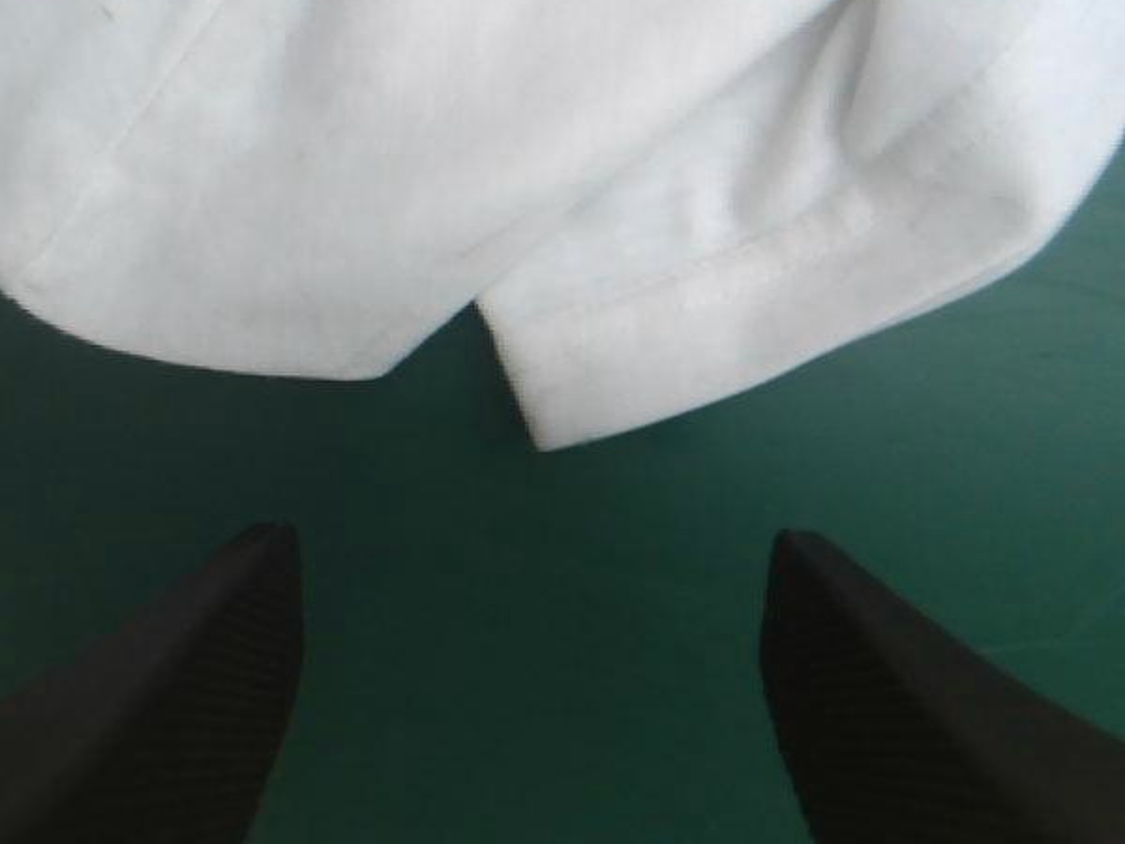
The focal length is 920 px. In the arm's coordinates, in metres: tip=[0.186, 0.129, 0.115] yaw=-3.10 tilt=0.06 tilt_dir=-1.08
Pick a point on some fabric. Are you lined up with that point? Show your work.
Fabric: at (694, 164)
Going straight down, the gripper lands at: (536, 473)
Gap right in the image: about 0.022 m
Gap up in the image: about 0.053 m
Image right, in the arm's axes = (cos(yaw), sin(yaw)) = (cos(-3.10), sin(-3.10)) = (-0.999, -0.042)
Image up, in the arm's axes = (-sin(yaw), cos(yaw)) = (0.042, -0.999)
Move = gap right * image right + gap up * image up = 0.022 * (-0.999, -0.042) + 0.053 * (0.042, -0.999) = (-0.020, -0.054) m
Target = tip + move = (0.186, 0.129) + (-0.020, -0.054) = (0.166, 0.075) m
Length of the move = sqrt((-0.020)^2 + (-0.054)^2) = 0.058 m
Lined up (within 0.02 m)? 0.058 >= 0.02, so no
